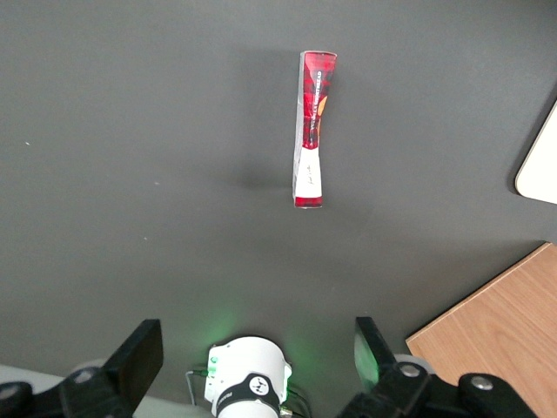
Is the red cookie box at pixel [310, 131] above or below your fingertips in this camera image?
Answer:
above
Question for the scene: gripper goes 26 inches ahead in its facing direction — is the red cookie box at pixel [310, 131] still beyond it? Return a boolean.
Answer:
false
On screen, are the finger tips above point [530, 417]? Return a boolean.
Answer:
true
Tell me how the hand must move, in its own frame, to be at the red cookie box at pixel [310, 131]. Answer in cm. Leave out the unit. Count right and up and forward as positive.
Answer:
(5.3, 11.3, 30.7)
